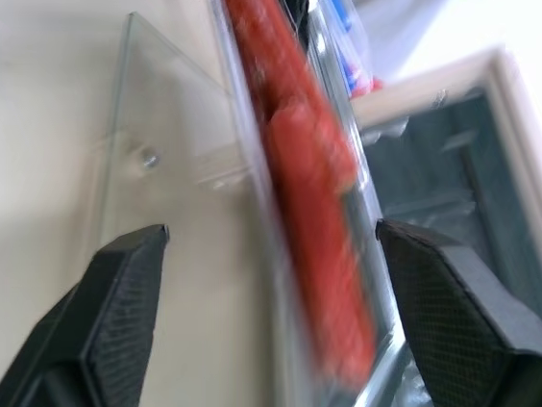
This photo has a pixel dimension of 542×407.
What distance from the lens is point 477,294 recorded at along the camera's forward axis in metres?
0.065

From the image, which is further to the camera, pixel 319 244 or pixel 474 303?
pixel 319 244

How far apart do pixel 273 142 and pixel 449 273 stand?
6.6 cm

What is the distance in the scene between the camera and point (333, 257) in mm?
111

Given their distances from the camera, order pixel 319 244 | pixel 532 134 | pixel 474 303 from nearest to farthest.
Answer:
pixel 474 303
pixel 319 244
pixel 532 134

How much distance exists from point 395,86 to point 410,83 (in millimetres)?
11

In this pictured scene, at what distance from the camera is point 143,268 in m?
0.081

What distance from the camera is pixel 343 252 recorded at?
11.4 centimetres

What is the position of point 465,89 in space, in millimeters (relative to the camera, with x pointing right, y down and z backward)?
(128, -75, -252)

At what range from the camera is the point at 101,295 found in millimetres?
65

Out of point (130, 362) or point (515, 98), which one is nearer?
point (130, 362)

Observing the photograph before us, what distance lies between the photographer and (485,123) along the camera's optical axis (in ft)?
0.814

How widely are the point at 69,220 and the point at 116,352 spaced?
0.143m

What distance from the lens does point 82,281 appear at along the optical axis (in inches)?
2.71

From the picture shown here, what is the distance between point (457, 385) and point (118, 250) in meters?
0.069

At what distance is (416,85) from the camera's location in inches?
10.79

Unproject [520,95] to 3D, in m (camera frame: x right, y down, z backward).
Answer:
(0.142, -0.061, -0.220)

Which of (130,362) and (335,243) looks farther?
(335,243)

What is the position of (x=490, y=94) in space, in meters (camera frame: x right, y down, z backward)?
(0.135, -0.067, -0.236)

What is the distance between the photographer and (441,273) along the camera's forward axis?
2.82 inches

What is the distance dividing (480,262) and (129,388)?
0.071 metres

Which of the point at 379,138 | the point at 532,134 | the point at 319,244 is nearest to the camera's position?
the point at 319,244
